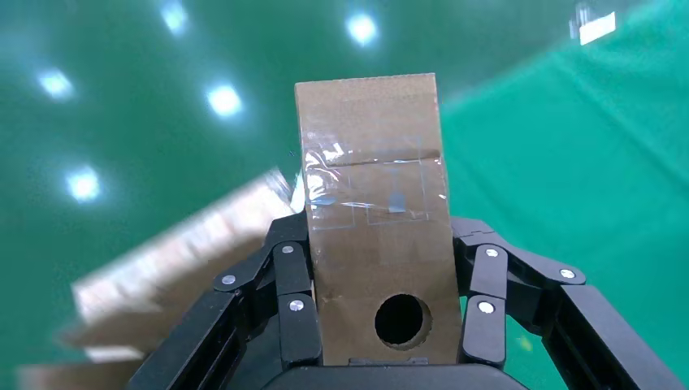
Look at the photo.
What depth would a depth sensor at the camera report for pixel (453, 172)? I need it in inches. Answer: 23.1 inches
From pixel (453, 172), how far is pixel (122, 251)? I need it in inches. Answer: 22.7 inches
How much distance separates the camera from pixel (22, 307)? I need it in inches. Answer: 23.0 inches
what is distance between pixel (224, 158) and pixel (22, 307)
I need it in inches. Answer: 16.2 inches
